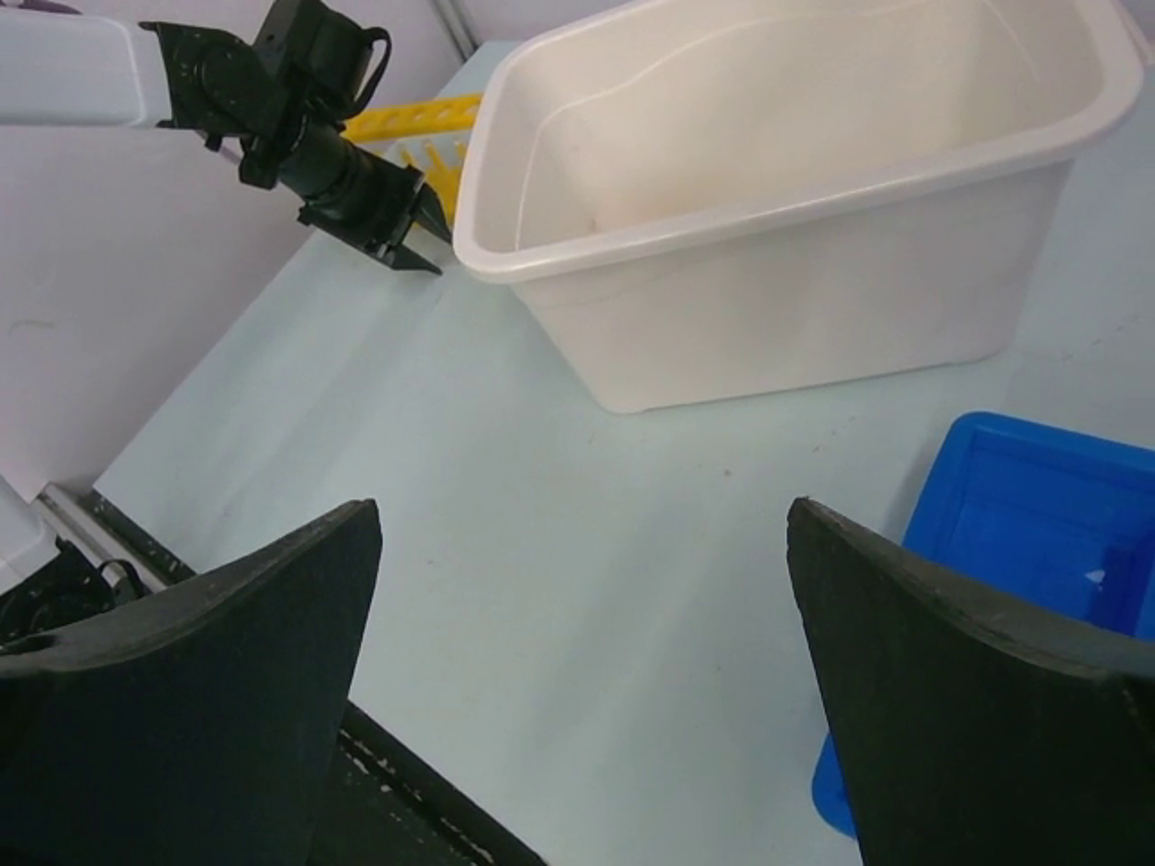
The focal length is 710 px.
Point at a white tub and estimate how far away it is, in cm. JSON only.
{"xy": [791, 130], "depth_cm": 51.9}
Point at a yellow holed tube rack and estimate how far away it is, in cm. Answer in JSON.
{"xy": [423, 130], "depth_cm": 66.3}
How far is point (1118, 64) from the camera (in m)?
0.30
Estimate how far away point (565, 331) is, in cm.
42.4
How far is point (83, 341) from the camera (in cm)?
69.6
